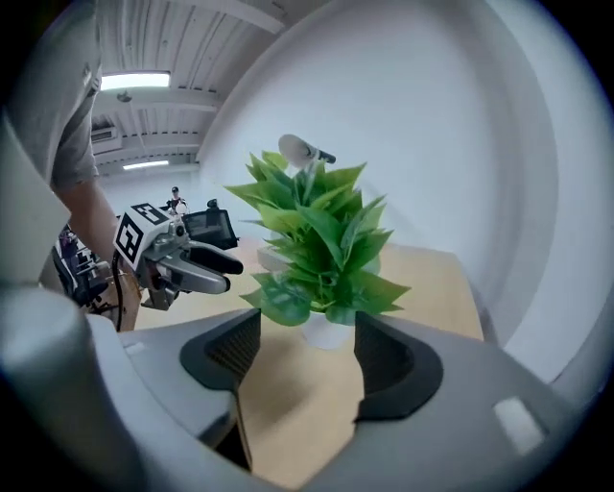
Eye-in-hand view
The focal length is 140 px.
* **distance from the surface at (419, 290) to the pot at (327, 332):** 0.285 meters
